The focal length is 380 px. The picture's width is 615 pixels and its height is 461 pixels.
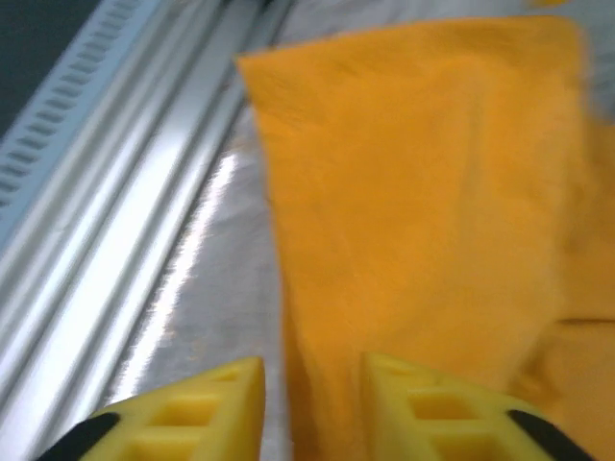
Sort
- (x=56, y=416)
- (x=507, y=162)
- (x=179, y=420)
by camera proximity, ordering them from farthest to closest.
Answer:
(x=507, y=162)
(x=56, y=416)
(x=179, y=420)

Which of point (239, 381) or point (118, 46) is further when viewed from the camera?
point (118, 46)

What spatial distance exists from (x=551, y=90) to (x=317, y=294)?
0.792 ft

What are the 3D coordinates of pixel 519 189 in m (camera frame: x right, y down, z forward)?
(0.139, -0.027, 0.247)

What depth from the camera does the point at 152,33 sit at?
10.93 inches

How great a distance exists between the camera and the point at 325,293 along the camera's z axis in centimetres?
21.6

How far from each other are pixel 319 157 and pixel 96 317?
16.6 centimetres

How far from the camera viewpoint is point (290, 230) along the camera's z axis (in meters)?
0.233

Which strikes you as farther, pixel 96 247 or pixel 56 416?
pixel 96 247

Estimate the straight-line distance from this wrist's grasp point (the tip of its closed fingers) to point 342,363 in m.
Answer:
0.113

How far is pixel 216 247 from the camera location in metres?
0.230

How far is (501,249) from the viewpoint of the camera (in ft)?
0.754

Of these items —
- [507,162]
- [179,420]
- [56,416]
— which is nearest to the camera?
[179,420]

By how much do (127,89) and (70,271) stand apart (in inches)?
5.10

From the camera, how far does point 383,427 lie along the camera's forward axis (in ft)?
0.223

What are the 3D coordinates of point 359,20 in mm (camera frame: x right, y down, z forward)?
(41, -170, 300)

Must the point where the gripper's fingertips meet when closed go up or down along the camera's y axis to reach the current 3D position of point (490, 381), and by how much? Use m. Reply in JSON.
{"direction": "down", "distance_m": 0.046}

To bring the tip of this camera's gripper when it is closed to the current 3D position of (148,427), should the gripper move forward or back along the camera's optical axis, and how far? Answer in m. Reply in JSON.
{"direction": "back", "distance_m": 0.032}

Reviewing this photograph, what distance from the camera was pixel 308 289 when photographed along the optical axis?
0.714 feet

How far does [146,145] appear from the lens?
24.7 centimetres

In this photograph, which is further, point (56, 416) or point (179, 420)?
point (56, 416)

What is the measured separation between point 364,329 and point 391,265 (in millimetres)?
42

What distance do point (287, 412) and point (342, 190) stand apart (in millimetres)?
136

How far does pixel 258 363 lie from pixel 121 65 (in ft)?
0.861

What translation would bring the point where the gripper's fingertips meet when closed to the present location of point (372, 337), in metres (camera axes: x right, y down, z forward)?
(0.033, 0.022, 0.109)

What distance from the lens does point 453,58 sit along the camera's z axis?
28.9 centimetres

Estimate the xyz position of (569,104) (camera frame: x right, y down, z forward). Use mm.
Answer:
(197, -96, 281)
